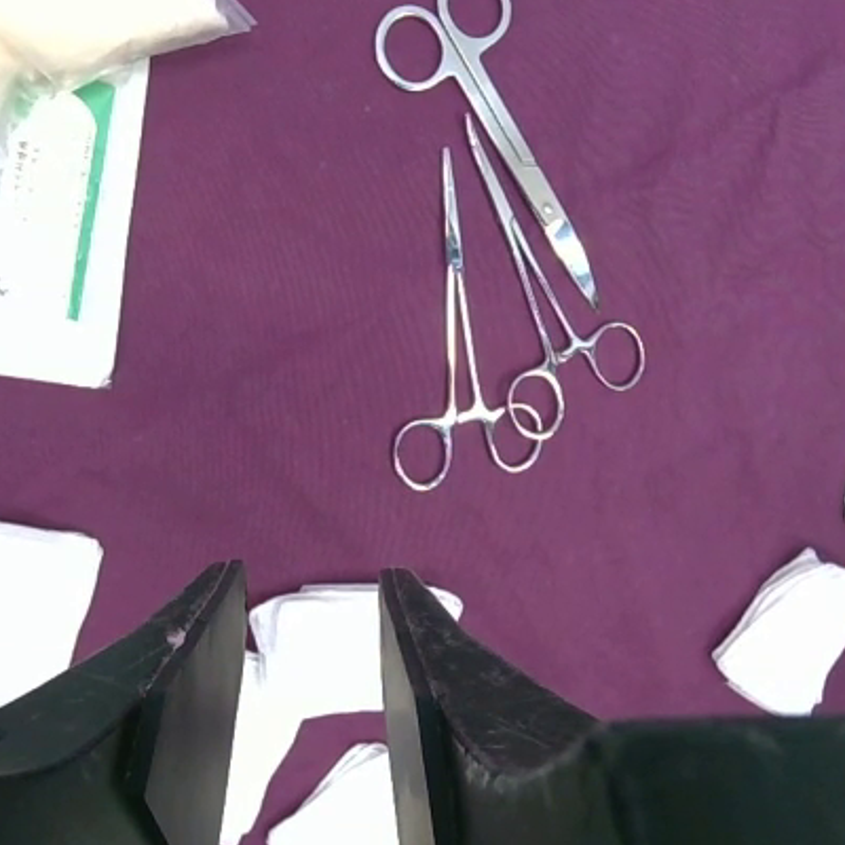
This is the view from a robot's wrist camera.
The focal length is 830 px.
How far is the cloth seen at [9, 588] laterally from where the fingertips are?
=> left 113 millimetres
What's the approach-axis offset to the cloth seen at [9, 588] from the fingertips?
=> ~77 millimetres
